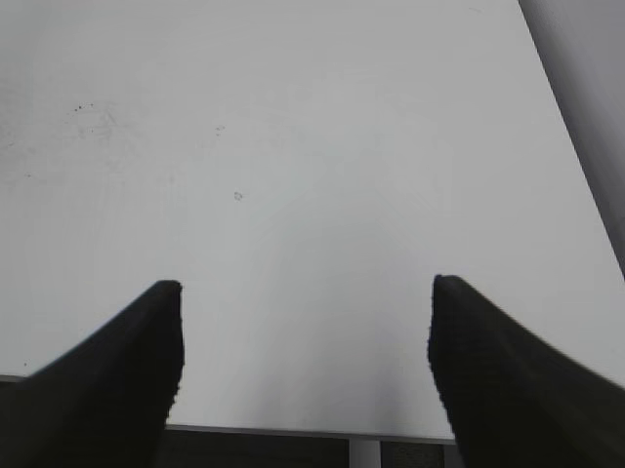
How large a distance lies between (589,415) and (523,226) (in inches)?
15.48

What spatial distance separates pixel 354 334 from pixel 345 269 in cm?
5.5

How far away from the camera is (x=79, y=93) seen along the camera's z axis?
490 mm

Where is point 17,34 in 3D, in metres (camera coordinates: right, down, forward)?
(-0.330, -0.202, 0.534)

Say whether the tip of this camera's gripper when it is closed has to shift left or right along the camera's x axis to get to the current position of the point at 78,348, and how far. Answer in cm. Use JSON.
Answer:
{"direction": "left", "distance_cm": 4.1}

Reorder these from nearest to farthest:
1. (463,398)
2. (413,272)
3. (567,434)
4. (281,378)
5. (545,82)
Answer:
(567,434) → (463,398) → (281,378) → (413,272) → (545,82)

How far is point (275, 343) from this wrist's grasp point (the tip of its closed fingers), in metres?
0.244

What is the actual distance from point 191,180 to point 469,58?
35.6 centimetres

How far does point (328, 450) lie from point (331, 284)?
0.120 meters

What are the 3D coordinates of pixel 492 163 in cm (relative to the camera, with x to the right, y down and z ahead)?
(17.4, -5.2, 47.1)

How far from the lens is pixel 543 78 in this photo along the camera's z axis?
0.553m

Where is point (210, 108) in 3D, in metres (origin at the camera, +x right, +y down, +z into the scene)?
(-0.107, -0.110, 0.490)

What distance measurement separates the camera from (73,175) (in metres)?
0.429

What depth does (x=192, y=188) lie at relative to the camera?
0.430 metres

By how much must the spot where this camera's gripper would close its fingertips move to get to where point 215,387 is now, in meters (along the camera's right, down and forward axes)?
(-0.068, 0.093, 0.212)

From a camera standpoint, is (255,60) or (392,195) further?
(255,60)

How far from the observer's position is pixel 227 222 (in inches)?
16.22

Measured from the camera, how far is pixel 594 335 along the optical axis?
1.225 ft

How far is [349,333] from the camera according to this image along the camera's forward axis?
361 millimetres

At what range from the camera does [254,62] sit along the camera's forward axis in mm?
535

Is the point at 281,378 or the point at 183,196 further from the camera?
the point at 183,196

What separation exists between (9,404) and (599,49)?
0.608 m

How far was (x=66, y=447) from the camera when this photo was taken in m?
0.065

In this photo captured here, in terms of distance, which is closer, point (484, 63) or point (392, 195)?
point (392, 195)

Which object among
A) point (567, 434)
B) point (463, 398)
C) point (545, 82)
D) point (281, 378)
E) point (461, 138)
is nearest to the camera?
point (567, 434)

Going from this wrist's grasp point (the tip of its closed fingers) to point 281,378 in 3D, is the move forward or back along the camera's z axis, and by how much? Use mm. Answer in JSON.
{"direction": "forward", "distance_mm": 218}

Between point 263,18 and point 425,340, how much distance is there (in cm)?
42.8
